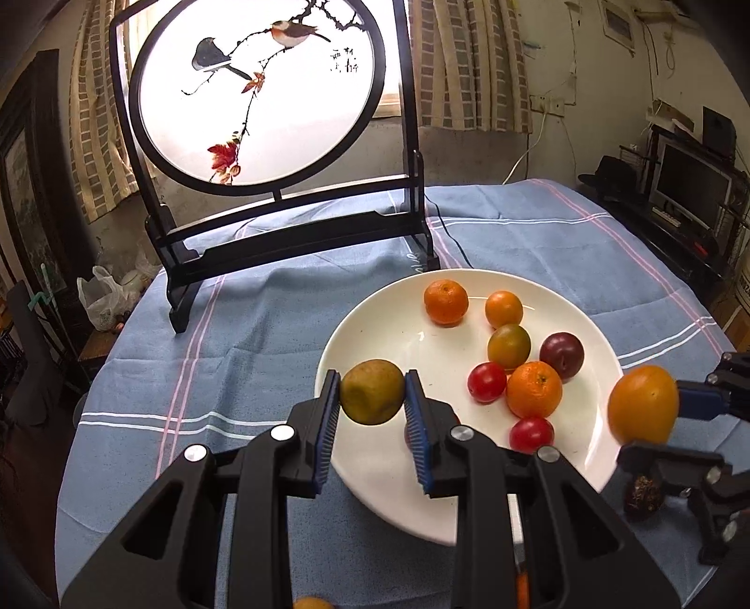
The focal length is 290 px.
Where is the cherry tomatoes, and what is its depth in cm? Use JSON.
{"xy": [486, 382], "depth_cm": 19.5}
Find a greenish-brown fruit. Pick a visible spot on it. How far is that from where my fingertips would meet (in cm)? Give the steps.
Where the fingertips would meet: at (370, 383), depth ≈ 13.1 cm
Greenish-brown fruit: at (371, 398), depth ≈ 10.5 cm
Forward = object depth - fingertip depth = 10.5 - 13.1 = -2.6 cm
Right of the fingertips ≈ 0.1 cm
Down from the fingertips ≈ -0.1 cm
Total distance = √(forward² + right² + down²) = √((-2.6)² + 0.1² + (-0.1)²) = 2.6 cm
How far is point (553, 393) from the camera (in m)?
0.17
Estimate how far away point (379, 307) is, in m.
0.27
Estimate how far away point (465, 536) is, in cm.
4.6
